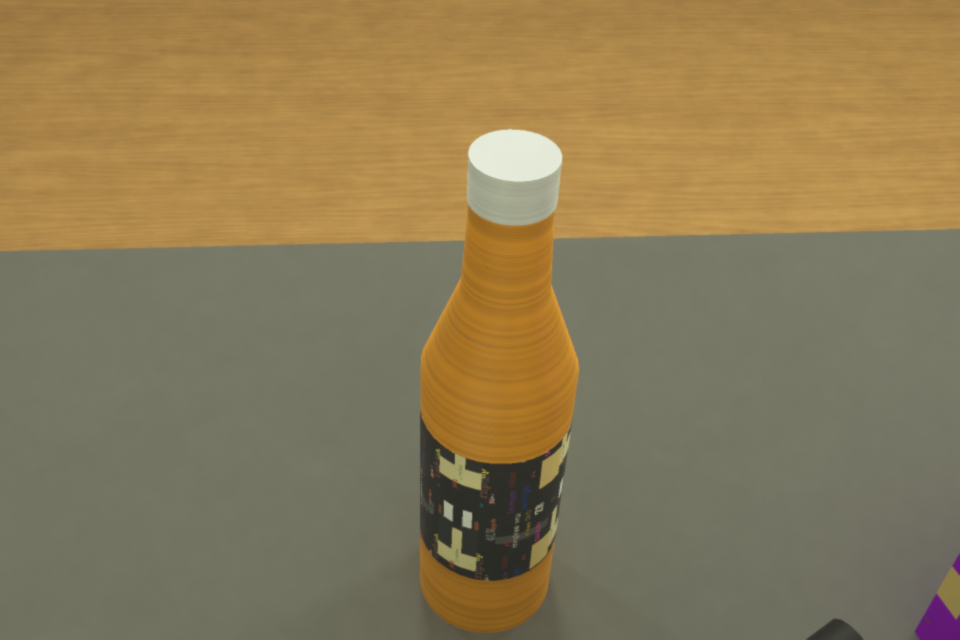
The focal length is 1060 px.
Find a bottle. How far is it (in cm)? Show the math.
Pixel: (497, 397)
Endpoints: (421, 379), (576, 383)
Size in the image = √((576 − 421)² + (383 − 379)²) = 155 px
True size ≈ 5.7 cm
Depth = focal length × true size / size in the image = 1060 × 5.7 / 155 = 39.0 cm
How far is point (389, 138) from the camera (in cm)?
188.9
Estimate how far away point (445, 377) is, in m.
0.380
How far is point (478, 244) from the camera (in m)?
0.349
